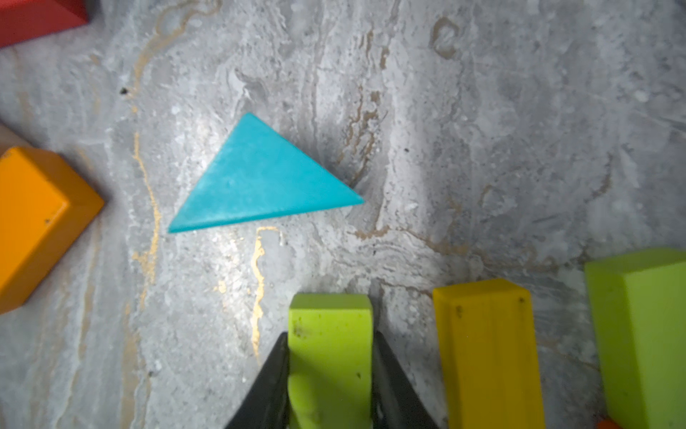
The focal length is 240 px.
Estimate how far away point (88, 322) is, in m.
0.10
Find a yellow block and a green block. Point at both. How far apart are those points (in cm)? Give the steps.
Yellow block: pixel (484, 315), depth ≈ 8.2 cm
Green block: pixel (329, 320), depth ≈ 8.0 cm
Gap in the image plane ≈ 5.3 cm
Depth gap = 8.2 - 8.0 = 0.2 cm
Total distance = √(gap in the image plane² + depth gap²) = √(5.3² + 0.2²) = 5.3 cm
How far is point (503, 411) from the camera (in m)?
0.08
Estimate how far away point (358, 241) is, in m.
0.10
